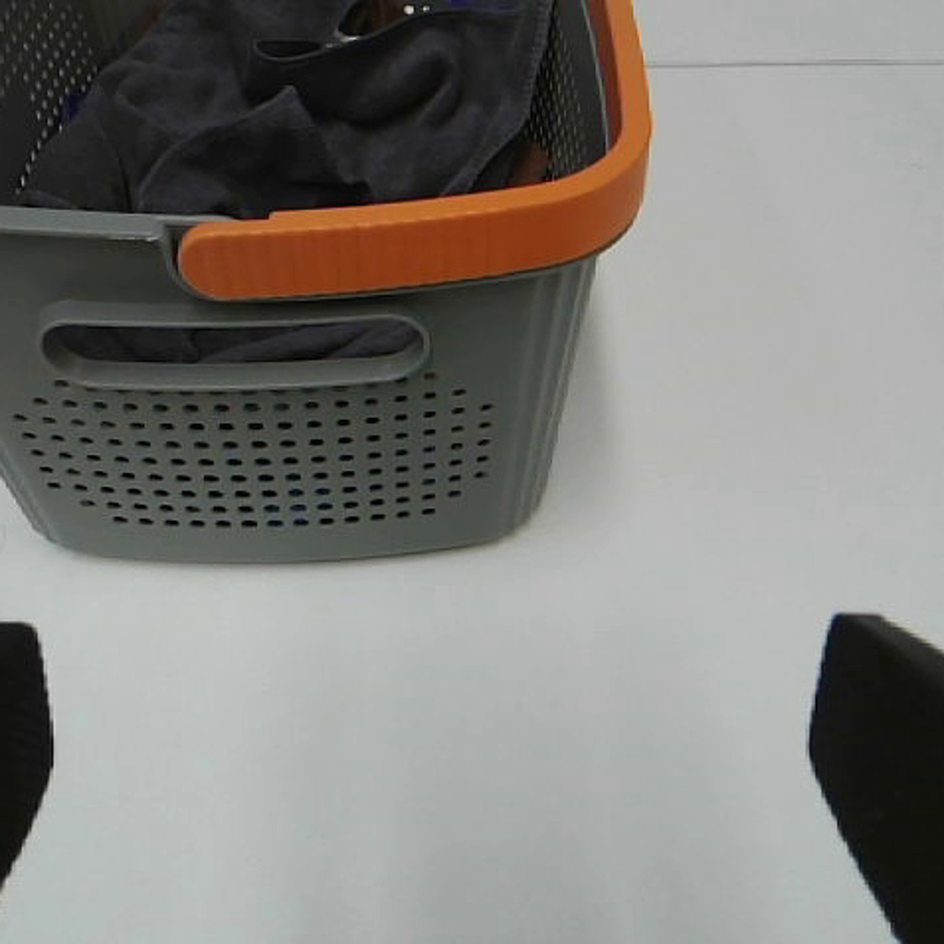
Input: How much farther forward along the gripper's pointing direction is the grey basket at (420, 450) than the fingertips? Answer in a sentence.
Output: Depth-wise, along the approach, the grey basket lies in front of the fingers by 23.2 cm.
